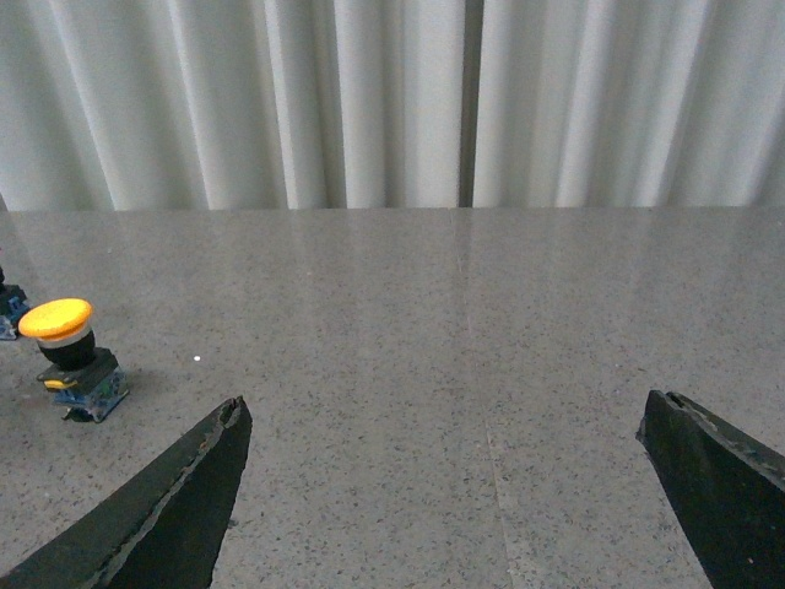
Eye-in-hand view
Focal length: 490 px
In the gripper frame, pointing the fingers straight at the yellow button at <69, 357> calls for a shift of 20.5 cm to the left and 10.7 cm down.
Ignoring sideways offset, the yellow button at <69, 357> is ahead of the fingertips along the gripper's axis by 16.0 cm.
